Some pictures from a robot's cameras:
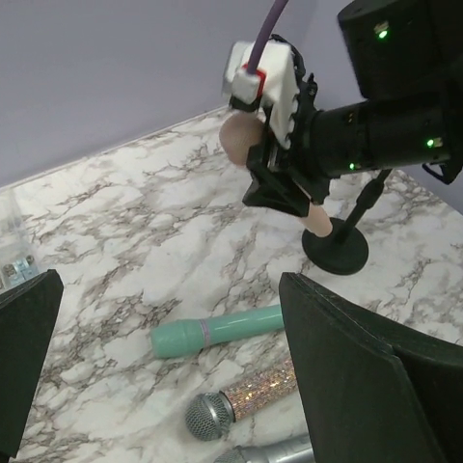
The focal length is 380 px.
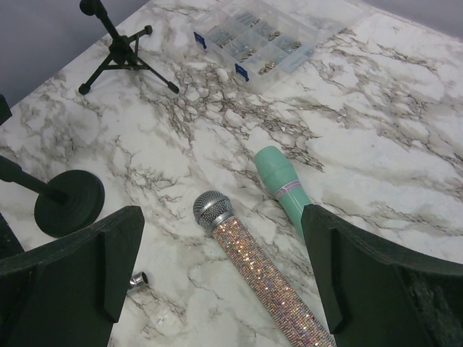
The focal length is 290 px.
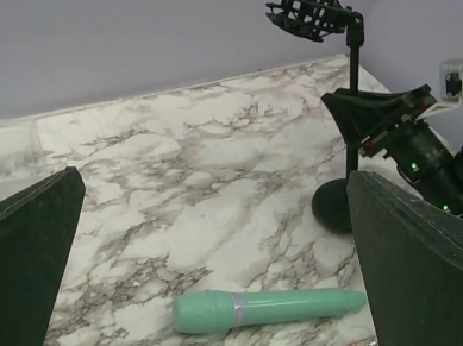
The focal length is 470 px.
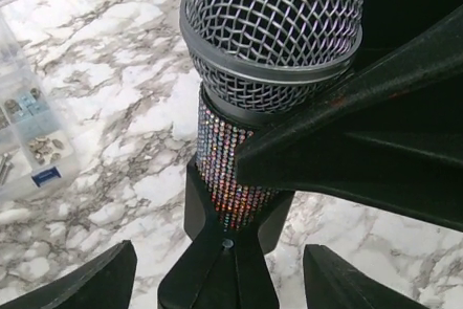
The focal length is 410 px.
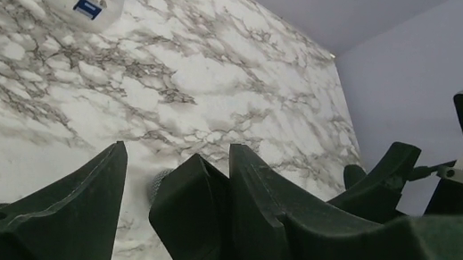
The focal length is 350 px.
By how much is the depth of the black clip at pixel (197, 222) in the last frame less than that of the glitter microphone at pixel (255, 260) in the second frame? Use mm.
193 millimeters.
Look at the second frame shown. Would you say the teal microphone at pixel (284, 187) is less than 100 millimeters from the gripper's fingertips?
No.
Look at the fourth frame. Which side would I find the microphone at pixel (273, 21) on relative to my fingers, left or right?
Right.
